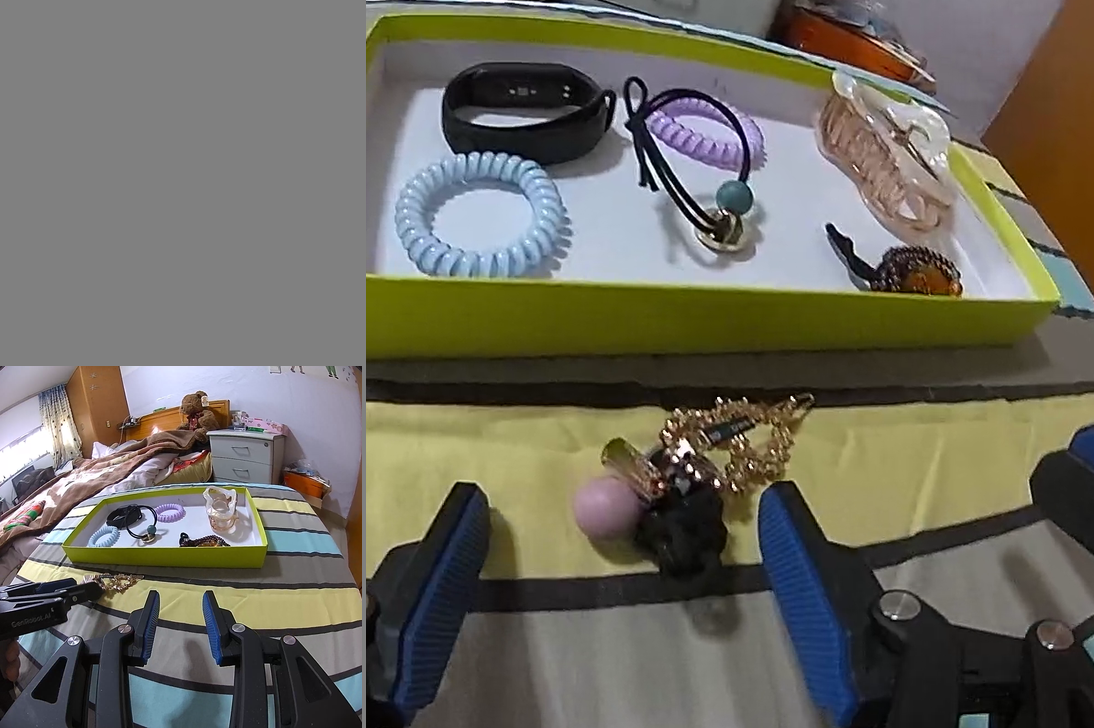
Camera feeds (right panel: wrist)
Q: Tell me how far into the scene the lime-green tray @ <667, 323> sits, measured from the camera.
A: Approximately 0.141 m.
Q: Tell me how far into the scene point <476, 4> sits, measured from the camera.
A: Approximately 0.246 m.
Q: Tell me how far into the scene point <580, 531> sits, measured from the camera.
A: Approximately 0.121 m.
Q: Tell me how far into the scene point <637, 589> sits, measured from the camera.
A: Approximately 0.119 m.
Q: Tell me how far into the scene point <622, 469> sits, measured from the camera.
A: Approximately 0.122 m.
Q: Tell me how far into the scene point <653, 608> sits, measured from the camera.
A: Approximately 0.118 m.
